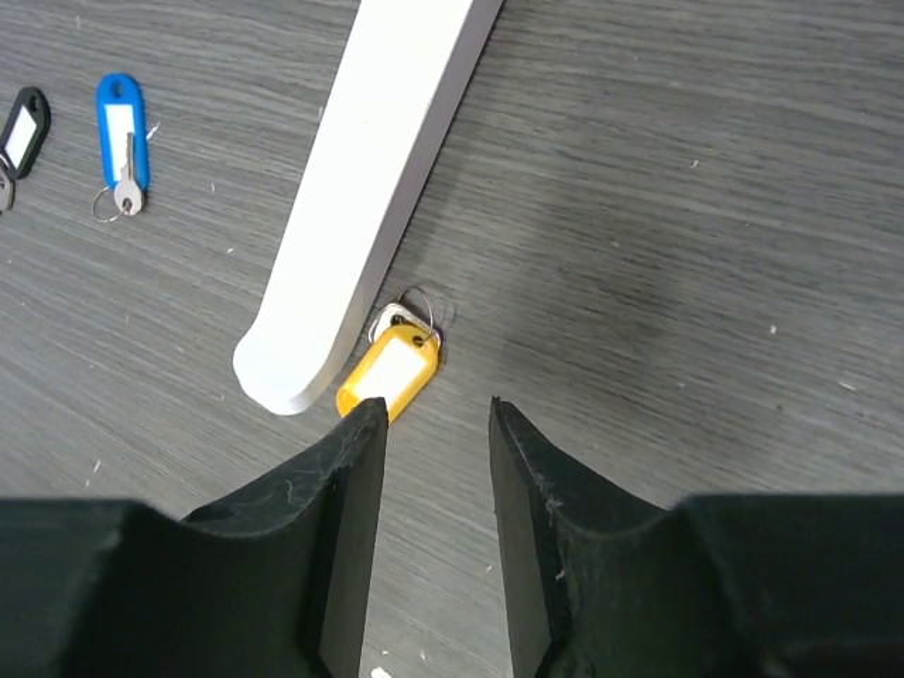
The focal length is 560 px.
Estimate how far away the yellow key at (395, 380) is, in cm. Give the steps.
True size: about 2.1 cm
Endpoints: (364, 356), (414, 395)
Apparent size = sqrt((414 - 364)^2 + (395 - 356)^2) = 63 px
Distance = focal length * true size / apparent size = 560 * 2.1 / 63 = 18.7 cm
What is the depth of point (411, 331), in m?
0.18
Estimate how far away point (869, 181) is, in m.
0.12
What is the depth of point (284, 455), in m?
0.23
